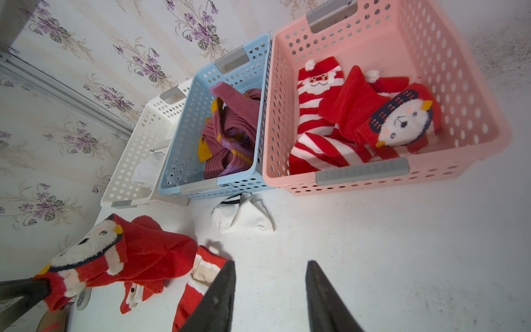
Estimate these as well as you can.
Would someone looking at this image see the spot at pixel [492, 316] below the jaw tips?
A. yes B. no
A

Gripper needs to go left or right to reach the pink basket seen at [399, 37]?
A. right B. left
A

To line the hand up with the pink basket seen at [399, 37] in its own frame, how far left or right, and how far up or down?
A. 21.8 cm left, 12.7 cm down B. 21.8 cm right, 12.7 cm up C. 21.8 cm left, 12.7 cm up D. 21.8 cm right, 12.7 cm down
B

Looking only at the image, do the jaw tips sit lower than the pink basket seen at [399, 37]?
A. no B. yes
B

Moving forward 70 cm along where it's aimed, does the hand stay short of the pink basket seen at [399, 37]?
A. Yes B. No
B

